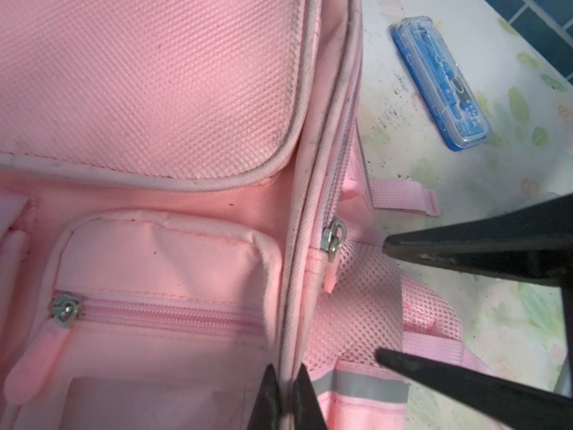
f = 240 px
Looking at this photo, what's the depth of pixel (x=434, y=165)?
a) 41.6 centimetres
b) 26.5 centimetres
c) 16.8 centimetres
b)

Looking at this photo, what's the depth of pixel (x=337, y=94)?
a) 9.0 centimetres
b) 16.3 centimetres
a)

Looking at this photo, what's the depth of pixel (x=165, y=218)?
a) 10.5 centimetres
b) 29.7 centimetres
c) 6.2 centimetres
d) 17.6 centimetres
a)

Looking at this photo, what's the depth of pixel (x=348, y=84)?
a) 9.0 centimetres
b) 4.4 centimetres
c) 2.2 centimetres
a)

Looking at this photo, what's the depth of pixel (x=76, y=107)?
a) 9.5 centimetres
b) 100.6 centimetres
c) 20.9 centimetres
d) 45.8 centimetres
a)

